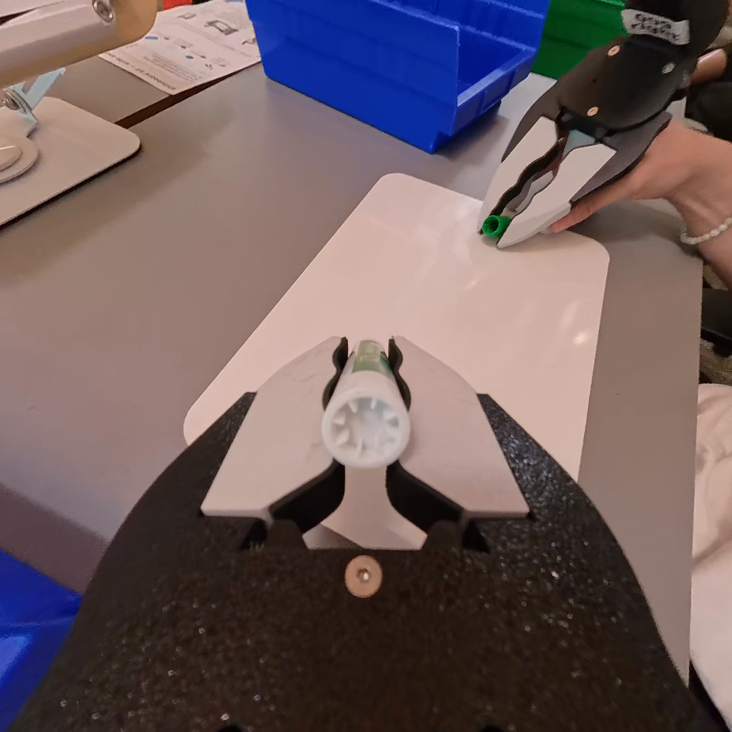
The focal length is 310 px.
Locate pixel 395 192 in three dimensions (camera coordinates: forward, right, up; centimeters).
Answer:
(30.8, 3.0, 17.4)

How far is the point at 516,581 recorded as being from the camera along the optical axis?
0.049 meters

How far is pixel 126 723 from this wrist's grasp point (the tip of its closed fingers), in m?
0.122

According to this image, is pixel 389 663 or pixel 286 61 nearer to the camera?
pixel 389 663

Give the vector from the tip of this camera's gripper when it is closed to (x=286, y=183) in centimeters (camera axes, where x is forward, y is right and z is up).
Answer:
(16.3, -7.8, 17.2)

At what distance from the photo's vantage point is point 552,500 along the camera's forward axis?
64mm

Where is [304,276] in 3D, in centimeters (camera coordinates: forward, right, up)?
(25.0, -5.0, 7.3)

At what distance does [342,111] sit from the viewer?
378mm

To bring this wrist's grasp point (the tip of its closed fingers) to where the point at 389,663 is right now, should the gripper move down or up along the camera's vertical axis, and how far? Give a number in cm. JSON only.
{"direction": "down", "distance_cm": 5.0}

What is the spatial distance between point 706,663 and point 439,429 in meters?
0.276

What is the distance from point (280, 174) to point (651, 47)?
0.990 feet

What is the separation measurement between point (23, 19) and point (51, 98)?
218 mm

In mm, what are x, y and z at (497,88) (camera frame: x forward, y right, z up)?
(343, 147, 310)

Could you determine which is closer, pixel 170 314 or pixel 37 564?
pixel 37 564

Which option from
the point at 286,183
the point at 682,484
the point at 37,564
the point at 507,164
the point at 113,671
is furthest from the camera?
the point at 286,183

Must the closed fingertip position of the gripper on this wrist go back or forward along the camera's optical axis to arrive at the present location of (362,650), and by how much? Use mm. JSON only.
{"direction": "back", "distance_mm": 102}

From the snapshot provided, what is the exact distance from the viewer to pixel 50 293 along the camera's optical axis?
0.228 metres

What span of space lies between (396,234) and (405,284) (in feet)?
0.197

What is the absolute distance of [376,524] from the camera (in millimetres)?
169

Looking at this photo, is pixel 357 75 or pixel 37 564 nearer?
pixel 37 564

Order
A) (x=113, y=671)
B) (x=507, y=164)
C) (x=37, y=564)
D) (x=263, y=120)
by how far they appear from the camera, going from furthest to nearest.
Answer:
(x=263, y=120) > (x=507, y=164) > (x=37, y=564) > (x=113, y=671)

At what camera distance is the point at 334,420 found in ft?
0.210

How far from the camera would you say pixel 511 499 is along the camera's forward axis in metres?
0.065

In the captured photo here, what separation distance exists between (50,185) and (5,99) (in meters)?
0.114

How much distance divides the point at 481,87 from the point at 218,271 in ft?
1.080

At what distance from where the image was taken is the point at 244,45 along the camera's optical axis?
0.451 meters

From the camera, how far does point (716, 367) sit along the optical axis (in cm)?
114.4
